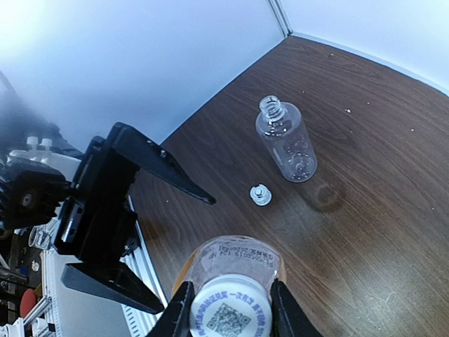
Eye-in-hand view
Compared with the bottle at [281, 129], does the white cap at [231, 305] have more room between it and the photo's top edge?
yes
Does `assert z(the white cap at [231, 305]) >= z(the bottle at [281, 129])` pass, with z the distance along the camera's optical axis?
no
